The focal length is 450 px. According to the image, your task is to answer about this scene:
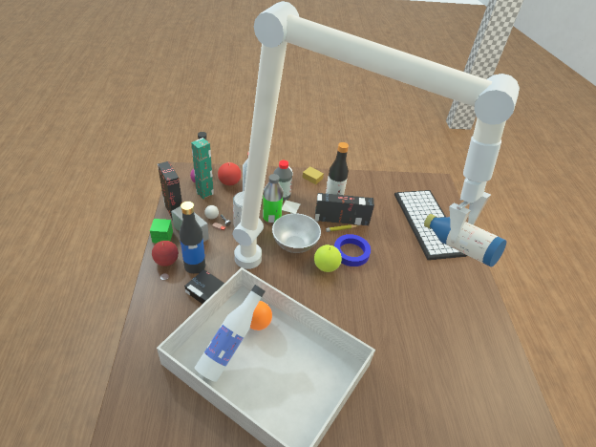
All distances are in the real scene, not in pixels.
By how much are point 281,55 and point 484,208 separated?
7.361 feet

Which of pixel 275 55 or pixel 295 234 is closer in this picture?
pixel 275 55

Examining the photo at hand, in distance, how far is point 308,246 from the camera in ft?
4.235

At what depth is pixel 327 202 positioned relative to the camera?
1.391 metres

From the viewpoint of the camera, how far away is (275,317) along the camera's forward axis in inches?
46.19

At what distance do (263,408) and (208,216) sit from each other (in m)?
0.619

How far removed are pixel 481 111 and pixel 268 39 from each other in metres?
0.385

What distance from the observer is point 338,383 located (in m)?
1.057

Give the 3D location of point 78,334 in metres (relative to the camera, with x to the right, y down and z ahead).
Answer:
(-0.954, 0.484, 1.936)

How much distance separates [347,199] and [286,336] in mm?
484

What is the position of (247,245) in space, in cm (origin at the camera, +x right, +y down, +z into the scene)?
(-13.6, 6.1, 121.7)

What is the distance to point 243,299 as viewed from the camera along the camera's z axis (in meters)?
1.206

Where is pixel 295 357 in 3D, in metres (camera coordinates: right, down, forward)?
(-0.006, 0.327, 1.096)

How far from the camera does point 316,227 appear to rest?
4.463 ft

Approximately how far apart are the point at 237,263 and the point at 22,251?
1542mm

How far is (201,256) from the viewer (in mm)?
1224

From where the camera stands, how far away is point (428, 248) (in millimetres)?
1377

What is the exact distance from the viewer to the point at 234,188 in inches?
60.27

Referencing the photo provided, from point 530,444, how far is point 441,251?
0.555 meters
